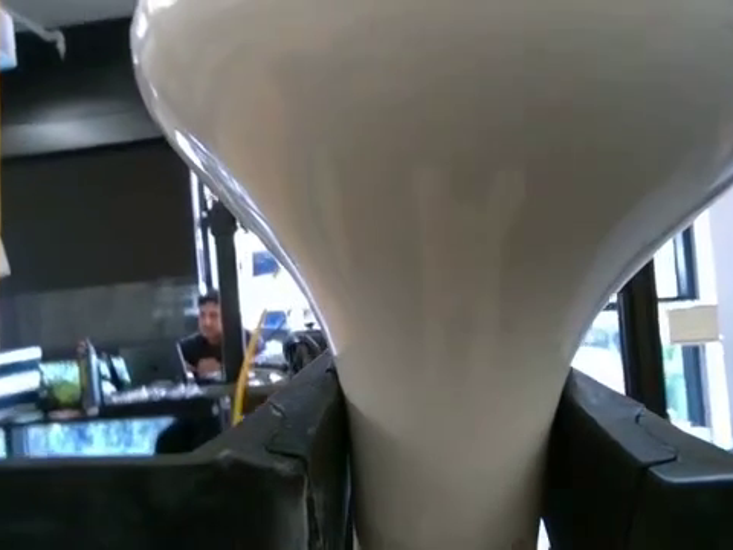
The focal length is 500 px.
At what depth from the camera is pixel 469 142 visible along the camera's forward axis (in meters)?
0.052

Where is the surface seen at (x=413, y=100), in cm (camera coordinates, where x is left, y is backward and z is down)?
(-0.5, -5.1, -1.8)

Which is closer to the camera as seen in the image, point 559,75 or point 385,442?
point 559,75

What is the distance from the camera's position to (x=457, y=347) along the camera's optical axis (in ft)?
0.220

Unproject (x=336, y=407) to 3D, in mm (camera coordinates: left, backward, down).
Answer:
(5, -76, 20)

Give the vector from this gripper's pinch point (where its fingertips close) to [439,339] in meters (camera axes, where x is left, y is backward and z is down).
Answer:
(0.004, 0.042, -0.011)

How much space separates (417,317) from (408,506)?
3.4 cm

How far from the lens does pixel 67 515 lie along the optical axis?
3.8cm

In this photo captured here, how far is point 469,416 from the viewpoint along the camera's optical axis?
2.83 inches

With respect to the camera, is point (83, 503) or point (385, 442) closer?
point (83, 503)

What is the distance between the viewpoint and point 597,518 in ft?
0.206

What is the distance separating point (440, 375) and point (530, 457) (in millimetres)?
22

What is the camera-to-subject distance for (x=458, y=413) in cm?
7.2

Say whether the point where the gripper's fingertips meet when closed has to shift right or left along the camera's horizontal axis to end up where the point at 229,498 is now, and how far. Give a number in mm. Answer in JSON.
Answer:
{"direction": "left", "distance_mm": 24}

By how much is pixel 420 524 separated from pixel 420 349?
0.106 feet

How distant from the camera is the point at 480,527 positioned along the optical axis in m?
0.079

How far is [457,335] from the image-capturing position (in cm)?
6.6

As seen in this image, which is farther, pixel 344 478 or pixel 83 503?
pixel 344 478

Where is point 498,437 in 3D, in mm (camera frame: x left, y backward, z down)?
(-20, -74, 25)

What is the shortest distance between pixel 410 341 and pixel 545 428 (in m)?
0.027

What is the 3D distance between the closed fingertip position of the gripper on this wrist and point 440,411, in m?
0.037

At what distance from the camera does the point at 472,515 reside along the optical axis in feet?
0.256

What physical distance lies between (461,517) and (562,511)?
0.016m

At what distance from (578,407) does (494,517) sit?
0.024m
